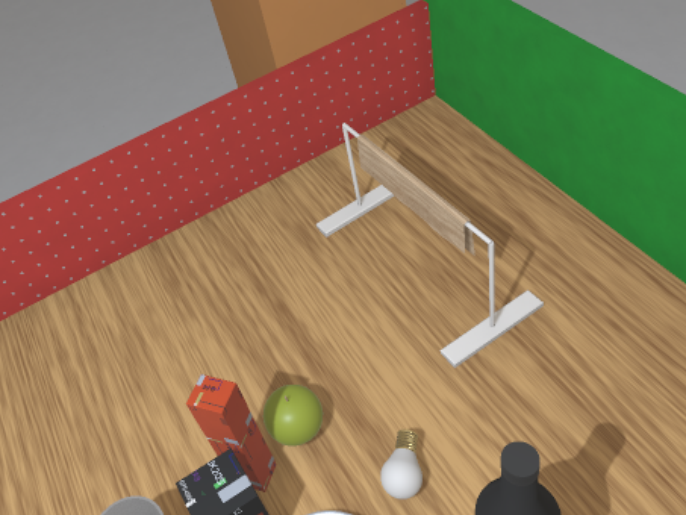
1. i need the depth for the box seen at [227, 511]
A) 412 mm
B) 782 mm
B) 782 mm
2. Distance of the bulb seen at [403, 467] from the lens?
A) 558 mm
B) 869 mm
B) 869 mm
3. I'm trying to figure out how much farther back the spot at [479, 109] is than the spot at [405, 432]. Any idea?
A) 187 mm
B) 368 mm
B) 368 mm
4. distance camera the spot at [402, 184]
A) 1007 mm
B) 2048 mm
A) 1007 mm
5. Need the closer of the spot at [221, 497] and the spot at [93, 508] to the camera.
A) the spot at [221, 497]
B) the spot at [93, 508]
A) the spot at [221, 497]
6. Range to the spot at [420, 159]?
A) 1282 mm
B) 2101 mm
A) 1282 mm
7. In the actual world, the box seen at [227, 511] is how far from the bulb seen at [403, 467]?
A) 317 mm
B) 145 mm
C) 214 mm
C) 214 mm
